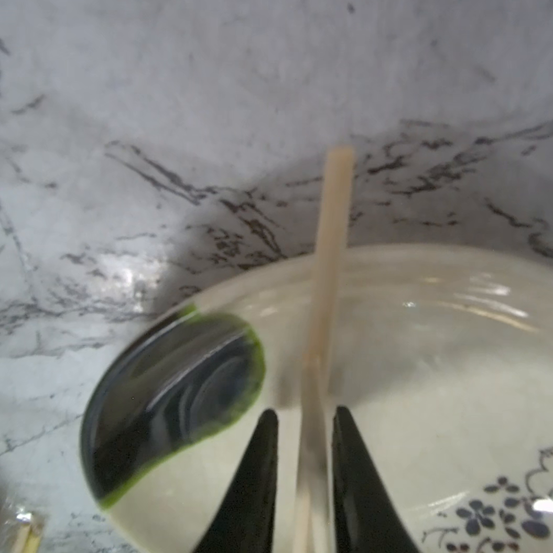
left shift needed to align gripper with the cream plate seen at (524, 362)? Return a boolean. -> false
